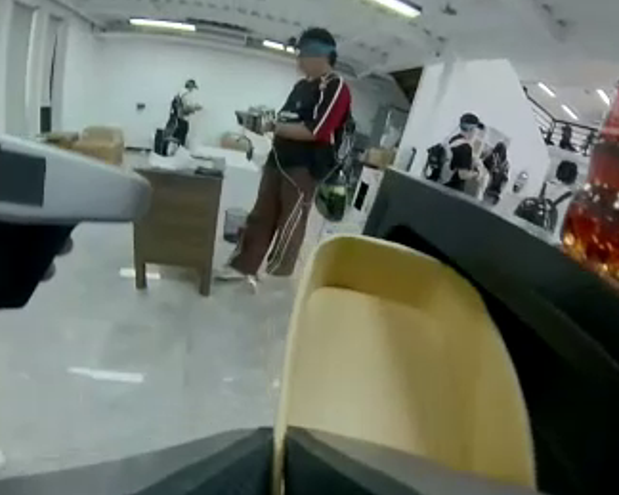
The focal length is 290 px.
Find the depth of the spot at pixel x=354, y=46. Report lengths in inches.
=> 178.4 inches
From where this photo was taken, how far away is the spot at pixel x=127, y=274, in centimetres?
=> 169.4 centimetres
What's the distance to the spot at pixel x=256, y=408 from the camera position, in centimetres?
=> 111.5 centimetres
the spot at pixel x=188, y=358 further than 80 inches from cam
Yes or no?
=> no
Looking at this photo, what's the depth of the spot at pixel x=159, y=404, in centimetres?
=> 98.6 centimetres
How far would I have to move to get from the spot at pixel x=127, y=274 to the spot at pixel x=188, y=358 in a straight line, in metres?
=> 0.858 metres
